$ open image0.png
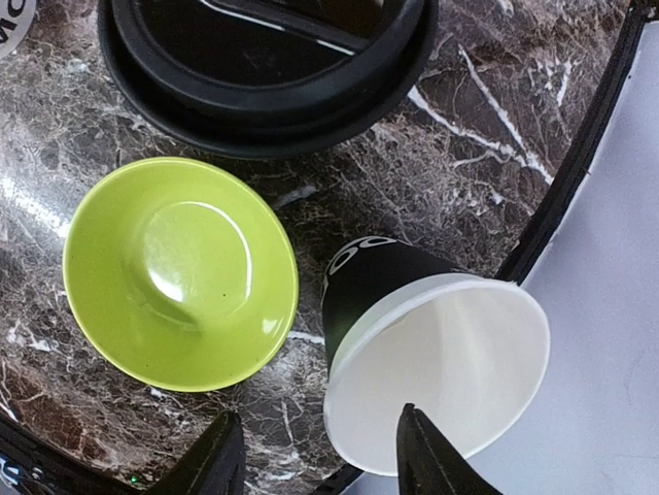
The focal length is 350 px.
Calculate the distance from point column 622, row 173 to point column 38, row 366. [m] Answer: 0.505 m.
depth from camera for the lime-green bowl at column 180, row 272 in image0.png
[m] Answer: 0.184 m.
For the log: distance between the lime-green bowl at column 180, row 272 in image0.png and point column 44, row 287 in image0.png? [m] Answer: 0.107 m.
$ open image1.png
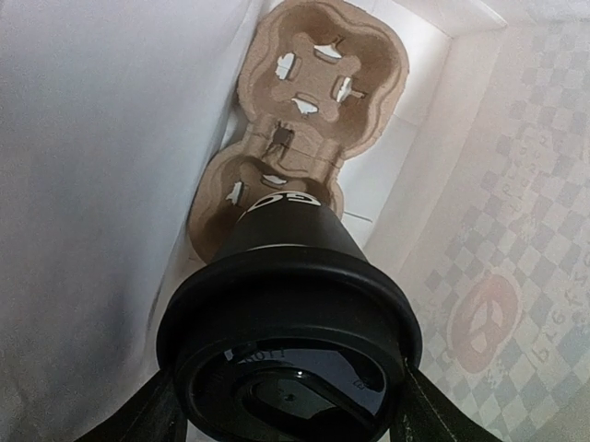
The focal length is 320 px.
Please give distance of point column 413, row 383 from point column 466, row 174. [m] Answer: 0.150 m.
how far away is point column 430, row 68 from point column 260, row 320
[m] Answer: 0.241 m.
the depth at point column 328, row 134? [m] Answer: 0.200 m.
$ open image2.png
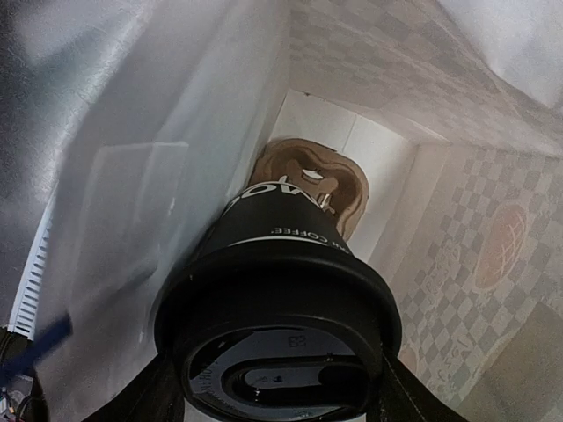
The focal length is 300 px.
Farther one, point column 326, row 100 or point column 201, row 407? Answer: Point column 326, row 100.
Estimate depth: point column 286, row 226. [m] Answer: 0.100 m.
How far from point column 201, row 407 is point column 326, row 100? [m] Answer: 0.285 m.
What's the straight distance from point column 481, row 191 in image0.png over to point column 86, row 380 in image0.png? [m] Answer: 0.304 m.
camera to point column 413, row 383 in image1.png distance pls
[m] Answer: 0.077 m.
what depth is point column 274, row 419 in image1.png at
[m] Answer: 0.086 m.
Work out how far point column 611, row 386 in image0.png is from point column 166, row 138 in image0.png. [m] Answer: 0.314 m.
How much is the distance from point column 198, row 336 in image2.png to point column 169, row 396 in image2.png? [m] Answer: 0.023 m.
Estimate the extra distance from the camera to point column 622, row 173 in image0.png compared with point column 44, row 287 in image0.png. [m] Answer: 0.042 m.
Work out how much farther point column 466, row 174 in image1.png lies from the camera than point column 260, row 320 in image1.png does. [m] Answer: 0.106 m.
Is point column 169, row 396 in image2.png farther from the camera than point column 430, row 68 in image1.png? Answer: No.
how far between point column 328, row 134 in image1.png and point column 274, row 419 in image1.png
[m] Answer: 0.168 m.
